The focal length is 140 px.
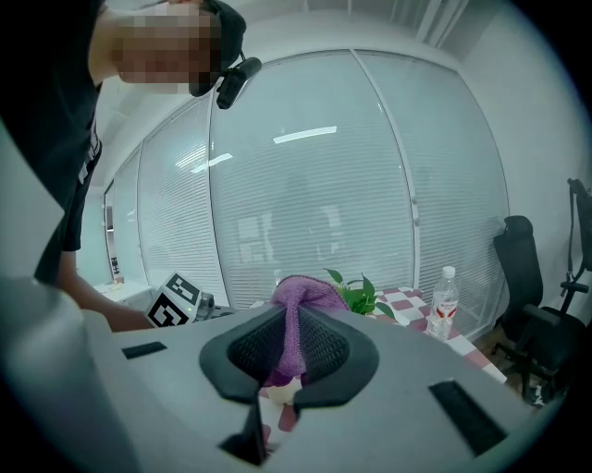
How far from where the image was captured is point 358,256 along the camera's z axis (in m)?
0.656

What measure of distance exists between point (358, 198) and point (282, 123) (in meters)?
0.592

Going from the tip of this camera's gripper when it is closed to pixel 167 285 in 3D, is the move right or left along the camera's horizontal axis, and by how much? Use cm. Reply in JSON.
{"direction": "left", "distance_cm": 17.2}

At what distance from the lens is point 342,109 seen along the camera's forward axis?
0.601 m

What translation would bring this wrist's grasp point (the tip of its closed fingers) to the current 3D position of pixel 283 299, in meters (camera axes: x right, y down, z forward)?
(-0.002, 0.001, 0.000)

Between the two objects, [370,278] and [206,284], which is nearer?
[370,278]

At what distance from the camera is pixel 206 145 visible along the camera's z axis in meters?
0.761

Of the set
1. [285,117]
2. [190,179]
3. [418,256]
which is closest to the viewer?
[418,256]

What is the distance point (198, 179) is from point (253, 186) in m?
0.428

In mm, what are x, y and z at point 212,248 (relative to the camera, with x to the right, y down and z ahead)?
(-512, 90, 794)

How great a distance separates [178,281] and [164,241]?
44.14 inches

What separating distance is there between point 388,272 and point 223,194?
1019 millimetres

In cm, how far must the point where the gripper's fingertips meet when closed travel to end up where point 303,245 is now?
60.2

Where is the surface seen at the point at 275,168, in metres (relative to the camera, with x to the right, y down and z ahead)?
(-0.103, -0.347, 0.700)

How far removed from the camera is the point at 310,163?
2.181 ft

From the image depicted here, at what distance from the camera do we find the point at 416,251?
57.6 cm

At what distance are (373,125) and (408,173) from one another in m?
0.318

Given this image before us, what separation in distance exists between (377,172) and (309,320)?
748 millimetres

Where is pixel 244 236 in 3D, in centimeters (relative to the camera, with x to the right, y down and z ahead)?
(-28.2, 1.9, 76.3)

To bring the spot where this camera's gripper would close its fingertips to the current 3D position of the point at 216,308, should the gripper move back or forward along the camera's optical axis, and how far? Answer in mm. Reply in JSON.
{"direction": "forward", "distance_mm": 130}

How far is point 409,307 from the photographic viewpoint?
0.430m

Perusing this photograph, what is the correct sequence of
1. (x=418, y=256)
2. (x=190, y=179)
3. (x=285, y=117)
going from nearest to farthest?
1. (x=418, y=256)
2. (x=285, y=117)
3. (x=190, y=179)

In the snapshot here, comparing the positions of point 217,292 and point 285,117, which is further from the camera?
point 217,292

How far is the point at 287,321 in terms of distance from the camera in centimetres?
10.2

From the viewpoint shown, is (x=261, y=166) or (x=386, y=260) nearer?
(x=386, y=260)

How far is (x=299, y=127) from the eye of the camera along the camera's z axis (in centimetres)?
65.6

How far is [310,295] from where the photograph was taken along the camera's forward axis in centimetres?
11.0
